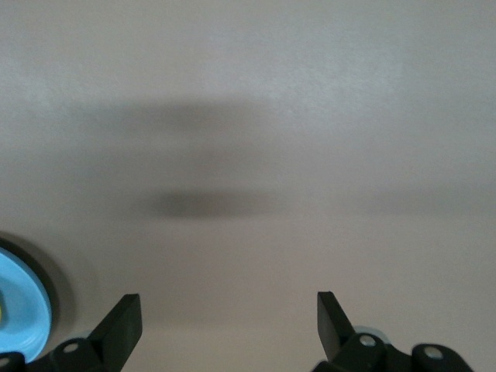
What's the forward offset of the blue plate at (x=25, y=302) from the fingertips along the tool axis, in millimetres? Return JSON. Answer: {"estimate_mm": 210}
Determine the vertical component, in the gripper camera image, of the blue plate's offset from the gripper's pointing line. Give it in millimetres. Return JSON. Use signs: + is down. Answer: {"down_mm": 114}
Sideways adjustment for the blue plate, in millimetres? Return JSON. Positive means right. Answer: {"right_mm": -277}
